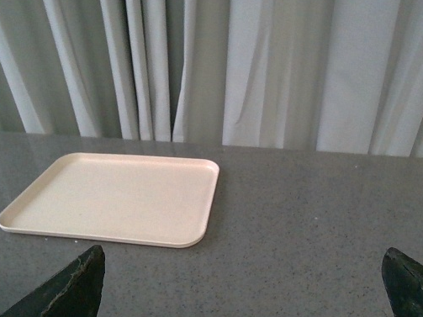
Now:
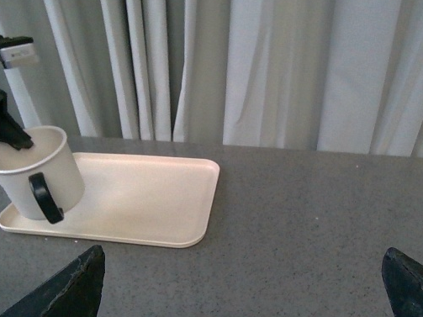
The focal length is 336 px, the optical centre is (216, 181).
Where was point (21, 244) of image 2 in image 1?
[21, 244]
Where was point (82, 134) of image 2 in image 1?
[82, 135]
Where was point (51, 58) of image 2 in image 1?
[51, 59]
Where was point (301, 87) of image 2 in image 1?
[300, 88]
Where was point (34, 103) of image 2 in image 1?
[34, 104]
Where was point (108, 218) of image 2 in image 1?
[108, 218]
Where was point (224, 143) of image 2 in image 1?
[224, 143]
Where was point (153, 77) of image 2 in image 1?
[153, 78]
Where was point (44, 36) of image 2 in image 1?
[44, 37]
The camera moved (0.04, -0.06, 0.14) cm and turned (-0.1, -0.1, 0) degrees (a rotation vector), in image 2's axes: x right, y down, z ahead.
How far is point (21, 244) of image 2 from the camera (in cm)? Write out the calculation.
In image 1: (21, 244)
Lens distortion: small
Without the rotation = (21, 244) rotated by (0.1, 0.1, 0) degrees = (22, 243)
Disparity in x = 22 - 21 = 1 px, too small to triangulate
Depth ≈ 45.8 cm
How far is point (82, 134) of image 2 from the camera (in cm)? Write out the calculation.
In image 1: (82, 135)
Lens distortion: small
Without the rotation = (82, 135) rotated by (0.1, 0.1, 0) degrees = (83, 134)
Disparity in x = 83 - 82 = 1 px, too small to triangulate
Depth ≈ 76.2 cm
